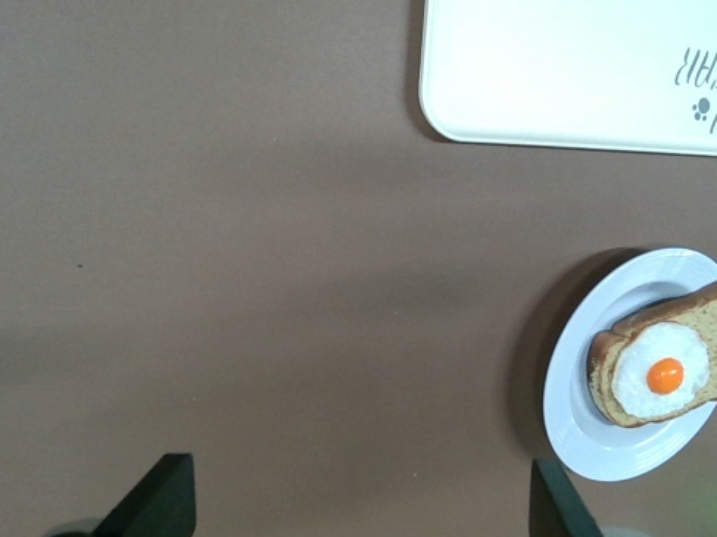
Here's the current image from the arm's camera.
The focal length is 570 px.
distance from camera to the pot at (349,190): pot not visible
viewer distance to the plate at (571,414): 47.8 cm
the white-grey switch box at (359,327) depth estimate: can't see any white-grey switch box
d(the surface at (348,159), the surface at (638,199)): 26.1 cm
